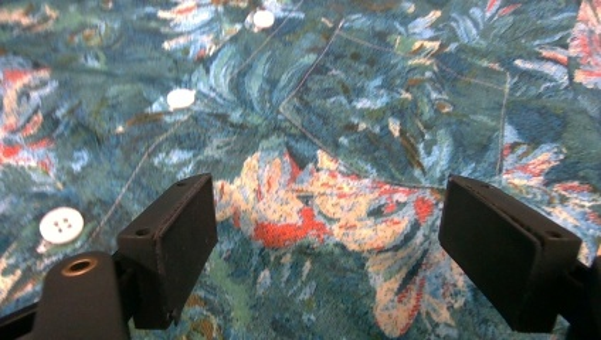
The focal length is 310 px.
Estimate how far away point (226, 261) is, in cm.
11.7
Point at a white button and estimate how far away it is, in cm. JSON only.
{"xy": [61, 225], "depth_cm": 12.1}
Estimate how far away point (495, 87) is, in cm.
17.0
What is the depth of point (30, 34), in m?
0.178
